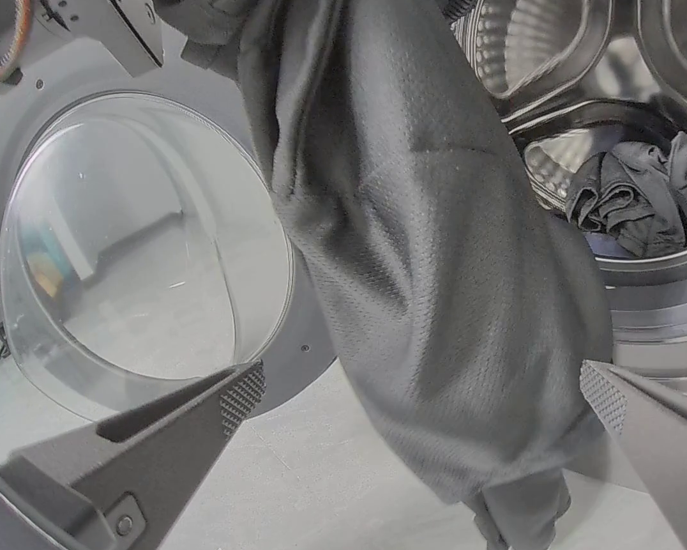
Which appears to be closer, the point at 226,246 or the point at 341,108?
the point at 341,108

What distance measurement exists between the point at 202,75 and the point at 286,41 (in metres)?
0.19

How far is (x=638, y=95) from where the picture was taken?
268 millimetres

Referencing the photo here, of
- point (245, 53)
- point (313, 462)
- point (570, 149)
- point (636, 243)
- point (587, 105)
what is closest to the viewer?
point (245, 53)

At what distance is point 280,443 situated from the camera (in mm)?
655

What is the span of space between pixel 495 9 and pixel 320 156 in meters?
0.48

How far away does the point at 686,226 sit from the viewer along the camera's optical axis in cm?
21.7

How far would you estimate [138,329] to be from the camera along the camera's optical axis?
1.128 ft

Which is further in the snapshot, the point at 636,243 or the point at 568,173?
the point at 568,173

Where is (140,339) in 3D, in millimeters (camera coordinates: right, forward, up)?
(-221, 351, -77)

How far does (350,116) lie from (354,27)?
0.03 metres

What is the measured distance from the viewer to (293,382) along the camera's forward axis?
1.261 feet

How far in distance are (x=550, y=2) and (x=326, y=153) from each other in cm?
44.9

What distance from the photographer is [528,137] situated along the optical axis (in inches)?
17.18

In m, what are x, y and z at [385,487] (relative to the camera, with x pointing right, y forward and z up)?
(0.054, 0.516, -0.352)

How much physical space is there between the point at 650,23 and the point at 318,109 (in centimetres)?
43.3

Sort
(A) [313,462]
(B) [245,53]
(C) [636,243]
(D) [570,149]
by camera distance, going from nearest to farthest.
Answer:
(B) [245,53] → (C) [636,243] → (D) [570,149] → (A) [313,462]

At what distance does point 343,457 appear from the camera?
0.58 m

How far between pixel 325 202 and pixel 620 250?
12.77 inches

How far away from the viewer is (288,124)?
10.2 centimetres

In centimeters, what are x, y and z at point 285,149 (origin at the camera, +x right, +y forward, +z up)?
(-2.1, 10.6, 4.1)

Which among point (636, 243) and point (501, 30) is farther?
point (501, 30)

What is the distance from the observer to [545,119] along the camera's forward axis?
1.277ft
